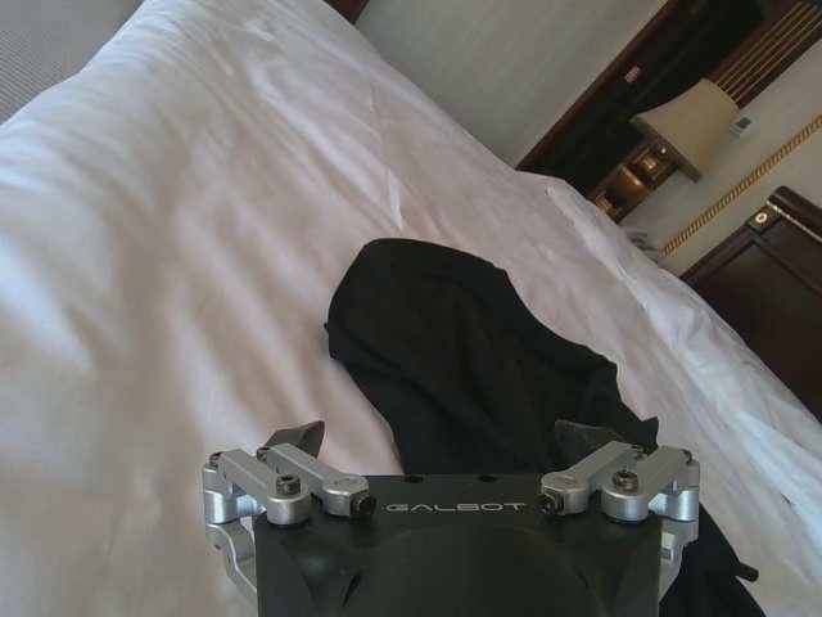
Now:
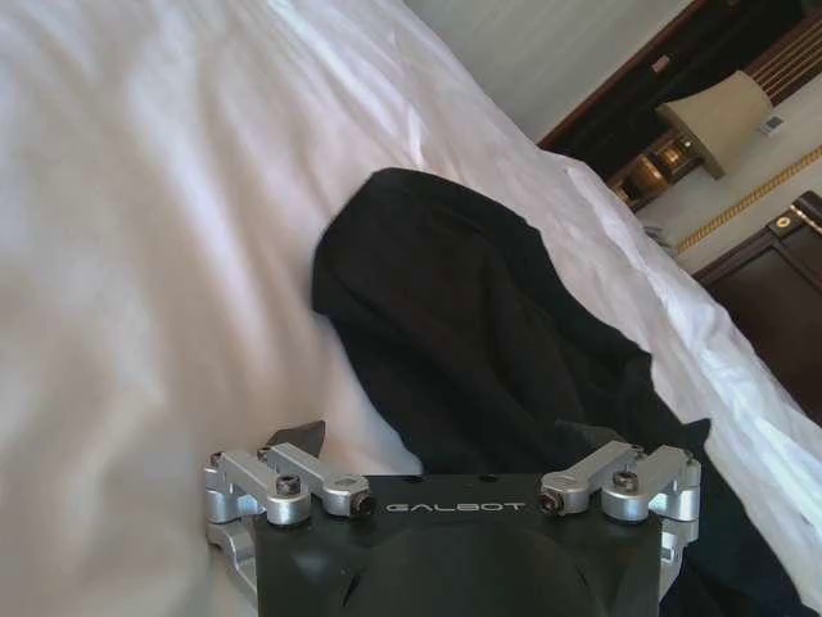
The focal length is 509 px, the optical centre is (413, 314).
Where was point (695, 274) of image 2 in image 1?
[682, 274]
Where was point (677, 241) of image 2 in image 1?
[663, 243]
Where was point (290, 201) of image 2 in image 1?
[300, 280]
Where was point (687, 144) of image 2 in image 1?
[663, 151]
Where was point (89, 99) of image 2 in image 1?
[156, 231]
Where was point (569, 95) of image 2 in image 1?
[547, 112]
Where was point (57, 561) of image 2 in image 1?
[196, 533]
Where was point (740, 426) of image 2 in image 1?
[722, 417]
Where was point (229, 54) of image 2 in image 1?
[241, 164]
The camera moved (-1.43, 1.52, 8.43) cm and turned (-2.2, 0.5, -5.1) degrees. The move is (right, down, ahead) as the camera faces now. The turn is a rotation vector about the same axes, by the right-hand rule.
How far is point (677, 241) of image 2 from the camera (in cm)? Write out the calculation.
Match in image 1: (663, 243)
Lens distortion: small
With the camera's turn undone = (663, 243) rotated by (2.2, -0.5, 5.1) degrees = (665, 246)
Parallax in x = 665 - 677 = -12 px
Pixels from centre = 665 - 413 = 252 px
Depth = (focal length * move right - pixels from centre * move ahead) / parallax = (509 * (-1.43) - 252 * 8.43) / (-12) = (-727.87 - 2124.36) / (-12) = -2852.23 / (-12) = 237.7 cm
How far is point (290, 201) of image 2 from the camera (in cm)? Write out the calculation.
Match in image 1: (300, 280)
Lens distortion: small
With the camera's turn undone = (300, 280) rotated by (2.2, -0.5, 5.1) degrees = (299, 250)
Parallax in y = 250 - 201 = 49 px
Pixels from centre = 250 - 314 = -64 px
Depth = (focal length * move down - pixels from centre * move ahead) / parallax = (509 * 1.52 - (-64) * 8.43) / 49 = (773.68 - (-539.52)) / 49 = 1313.2 / 49 = 26.8 cm
